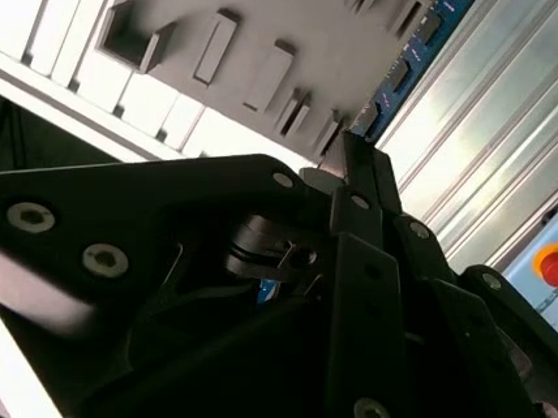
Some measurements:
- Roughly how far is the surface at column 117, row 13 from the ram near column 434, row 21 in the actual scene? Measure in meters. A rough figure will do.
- Around 0.27 m, point to point.
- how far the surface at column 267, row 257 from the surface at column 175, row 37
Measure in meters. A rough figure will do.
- Roughly 0.33 m.
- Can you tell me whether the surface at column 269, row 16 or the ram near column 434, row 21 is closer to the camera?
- The ram near column 434, row 21 is nearer the lens.
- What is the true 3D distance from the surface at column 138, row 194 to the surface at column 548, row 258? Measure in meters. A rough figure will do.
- Best guess: 0.42 m.
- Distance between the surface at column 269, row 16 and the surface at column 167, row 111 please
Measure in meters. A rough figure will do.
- Around 0.12 m, point to point.
